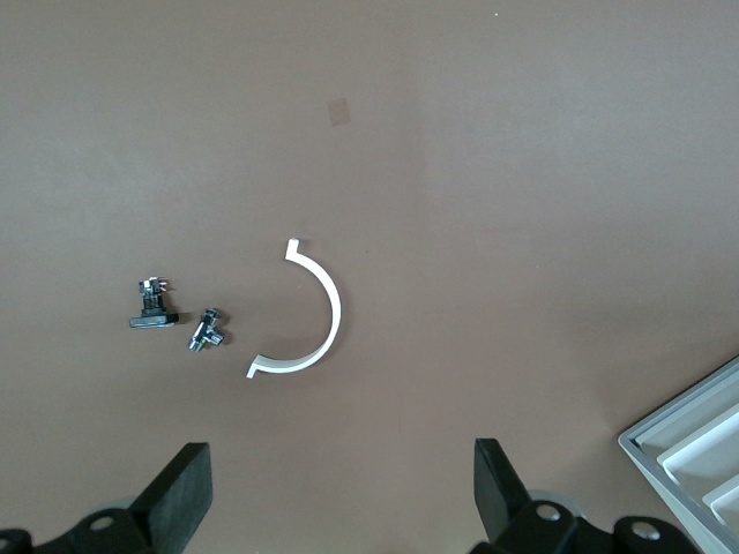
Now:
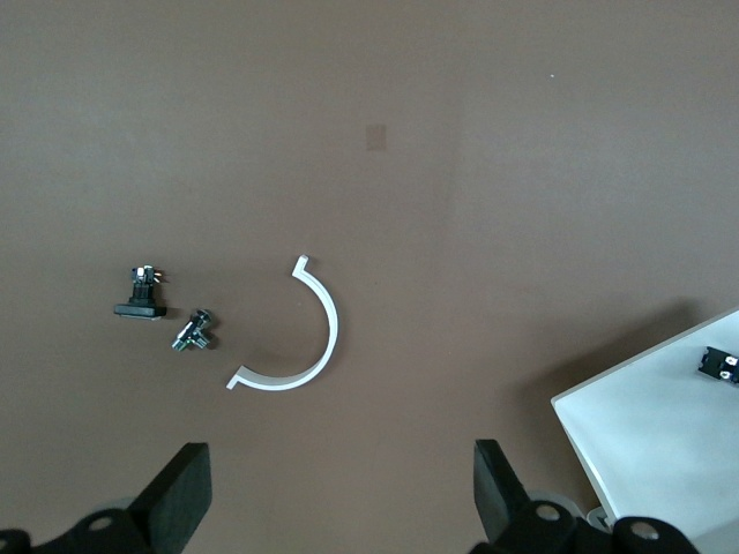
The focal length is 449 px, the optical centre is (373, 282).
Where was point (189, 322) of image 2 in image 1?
[201, 322]
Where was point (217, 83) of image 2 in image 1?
[181, 92]
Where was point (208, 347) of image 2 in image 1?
[223, 343]
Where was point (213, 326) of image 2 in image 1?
[223, 322]
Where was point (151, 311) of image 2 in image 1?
[164, 318]
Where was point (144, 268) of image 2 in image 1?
[150, 280]
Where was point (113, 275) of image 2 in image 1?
[123, 292]
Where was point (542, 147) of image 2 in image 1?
[501, 86]
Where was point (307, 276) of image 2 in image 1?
[301, 257]
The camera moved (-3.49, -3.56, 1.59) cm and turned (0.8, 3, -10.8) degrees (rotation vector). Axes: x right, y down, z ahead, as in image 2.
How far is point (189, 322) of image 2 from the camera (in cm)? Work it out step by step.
Match in image 1: (201, 322)
Lens distortion: small
With the camera's turn undone = (201, 322) rotated by (-0.8, -3, 10.8) degrees = (168, 293)
Parallax in y = 293 - 322 = -29 px
Pixels from centre = 293 - 282 = 11 px
Depth = (focal length × move down - pixels from centre × move ahead) / parallax = (449 × (-3.56) - 11 × 1.59) / (-29) = (-1598.44 - 17.49) / (-29) = -1615.93 / (-29) = 55.7 cm
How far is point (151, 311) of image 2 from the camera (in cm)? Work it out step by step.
Match in image 1: (164, 318)
Lens distortion: small
With the camera's turn undone = (164, 318) rotated by (-0.8, -3, 10.8) degrees = (131, 282)
Parallax in y = 282 - 311 = -29 px
Pixels from centre = 282 - 282 = 0 px
Depth = (focal length × move down - pixels from centre × move ahead) / parallax = (449 × (-3.56) - 0 × 1.59) / (-29) = (-1598.44 - 0) / (-29) = -1598.44 / (-29) = 55.1 cm
